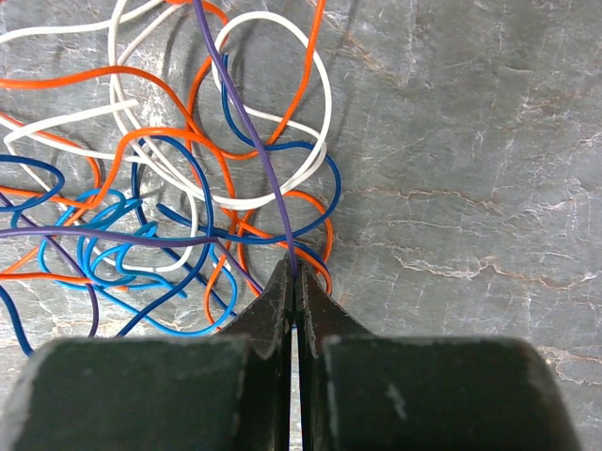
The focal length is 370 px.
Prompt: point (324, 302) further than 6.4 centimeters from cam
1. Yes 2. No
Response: 1

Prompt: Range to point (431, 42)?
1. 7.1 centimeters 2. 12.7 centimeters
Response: 2

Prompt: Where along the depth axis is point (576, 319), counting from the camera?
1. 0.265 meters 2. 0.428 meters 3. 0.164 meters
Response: 3

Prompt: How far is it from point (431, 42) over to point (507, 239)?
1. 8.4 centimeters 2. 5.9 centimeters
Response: 1

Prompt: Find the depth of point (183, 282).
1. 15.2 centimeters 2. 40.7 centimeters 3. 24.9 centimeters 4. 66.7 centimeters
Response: 1

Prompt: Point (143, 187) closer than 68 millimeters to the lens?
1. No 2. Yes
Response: 1

